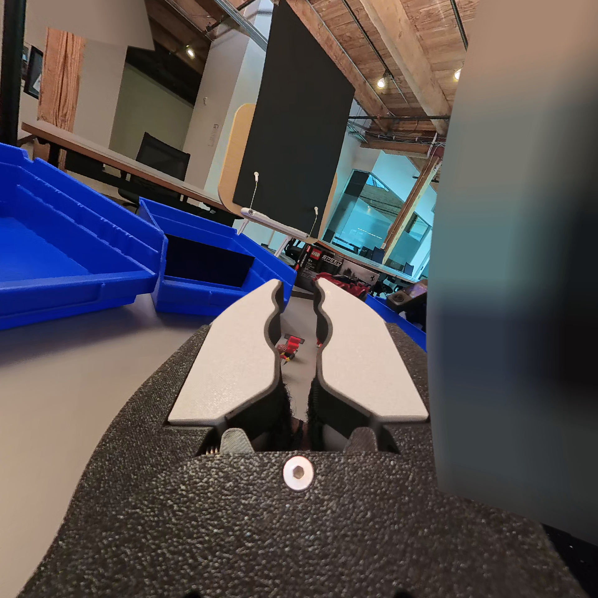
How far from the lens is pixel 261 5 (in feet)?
11.852

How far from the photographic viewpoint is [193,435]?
0.060 metres

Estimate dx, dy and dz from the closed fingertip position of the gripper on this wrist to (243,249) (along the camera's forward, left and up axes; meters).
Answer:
(0.429, 0.126, 0.105)

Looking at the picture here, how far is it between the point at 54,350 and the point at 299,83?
708mm

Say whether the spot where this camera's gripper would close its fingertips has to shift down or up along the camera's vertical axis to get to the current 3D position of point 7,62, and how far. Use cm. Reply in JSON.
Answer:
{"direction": "up", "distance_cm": 84.1}

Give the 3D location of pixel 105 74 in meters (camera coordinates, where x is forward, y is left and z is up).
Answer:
(4.481, 3.463, 4.003)

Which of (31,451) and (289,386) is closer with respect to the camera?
(31,451)

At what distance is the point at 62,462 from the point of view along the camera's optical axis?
15.5 cm

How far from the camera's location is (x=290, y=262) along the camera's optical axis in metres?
4.695

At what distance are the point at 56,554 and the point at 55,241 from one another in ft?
1.474

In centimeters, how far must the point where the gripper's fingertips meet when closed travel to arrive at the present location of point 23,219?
48.0

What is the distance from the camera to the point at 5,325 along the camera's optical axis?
8.29 inches

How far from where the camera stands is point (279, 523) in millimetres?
43

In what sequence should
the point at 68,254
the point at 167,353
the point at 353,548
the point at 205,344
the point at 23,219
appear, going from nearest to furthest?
1. the point at 353,548
2. the point at 205,344
3. the point at 167,353
4. the point at 68,254
5. the point at 23,219

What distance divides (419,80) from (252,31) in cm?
244.3

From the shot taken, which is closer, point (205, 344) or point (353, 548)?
point (353, 548)

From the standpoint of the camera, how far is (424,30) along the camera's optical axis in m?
3.020

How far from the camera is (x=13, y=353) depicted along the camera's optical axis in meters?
0.204

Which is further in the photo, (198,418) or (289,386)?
(289,386)

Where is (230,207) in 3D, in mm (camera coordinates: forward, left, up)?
(569, 154, 208)

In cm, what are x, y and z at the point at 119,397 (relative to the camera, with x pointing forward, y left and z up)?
(21.0, 15.0, -8.2)

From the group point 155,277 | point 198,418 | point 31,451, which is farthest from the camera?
point 155,277

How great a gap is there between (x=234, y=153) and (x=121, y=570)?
62.8 centimetres

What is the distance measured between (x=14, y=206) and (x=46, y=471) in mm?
429

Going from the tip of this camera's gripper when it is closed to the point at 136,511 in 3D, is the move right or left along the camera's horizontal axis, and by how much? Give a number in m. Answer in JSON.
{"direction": "left", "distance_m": 0.029}

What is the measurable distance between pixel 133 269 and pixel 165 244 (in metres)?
0.056

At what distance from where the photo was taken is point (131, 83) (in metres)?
4.900
